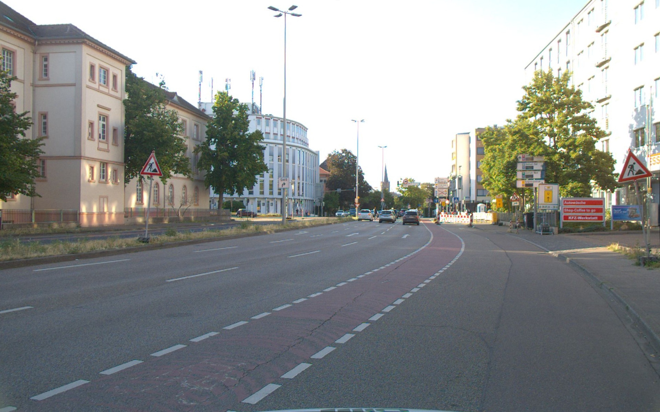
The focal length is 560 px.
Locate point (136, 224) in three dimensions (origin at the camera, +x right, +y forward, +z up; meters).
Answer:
(-16.77, 46.72, -1.73)

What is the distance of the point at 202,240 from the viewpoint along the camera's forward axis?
851 inches

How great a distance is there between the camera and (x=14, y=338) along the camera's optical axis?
6141 mm

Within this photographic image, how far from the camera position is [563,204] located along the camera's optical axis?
35146 millimetres

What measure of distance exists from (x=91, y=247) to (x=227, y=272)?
18.4ft

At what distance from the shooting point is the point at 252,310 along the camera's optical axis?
8156 mm

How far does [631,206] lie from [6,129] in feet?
121

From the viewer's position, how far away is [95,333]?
6.50 metres

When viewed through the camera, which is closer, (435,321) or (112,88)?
(435,321)

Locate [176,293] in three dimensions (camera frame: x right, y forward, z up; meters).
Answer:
(-2.70, 9.41, -1.47)

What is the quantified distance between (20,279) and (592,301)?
34.7 feet

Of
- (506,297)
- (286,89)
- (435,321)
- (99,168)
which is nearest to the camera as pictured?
(435,321)

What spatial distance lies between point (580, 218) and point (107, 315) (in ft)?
108

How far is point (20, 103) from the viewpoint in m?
38.7

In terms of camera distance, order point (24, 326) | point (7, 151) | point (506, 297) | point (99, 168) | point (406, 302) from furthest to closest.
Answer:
point (99, 168), point (7, 151), point (506, 297), point (406, 302), point (24, 326)

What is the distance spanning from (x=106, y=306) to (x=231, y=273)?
438 centimetres

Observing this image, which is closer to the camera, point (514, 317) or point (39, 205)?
point (514, 317)

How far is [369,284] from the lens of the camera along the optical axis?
11.1 meters

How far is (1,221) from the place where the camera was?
107ft

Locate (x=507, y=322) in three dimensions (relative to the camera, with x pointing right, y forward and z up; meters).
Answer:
(2.40, 7.74, -1.59)

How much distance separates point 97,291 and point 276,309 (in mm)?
3445

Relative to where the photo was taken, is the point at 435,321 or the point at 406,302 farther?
the point at 406,302

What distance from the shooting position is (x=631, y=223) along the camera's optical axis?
34.8 metres
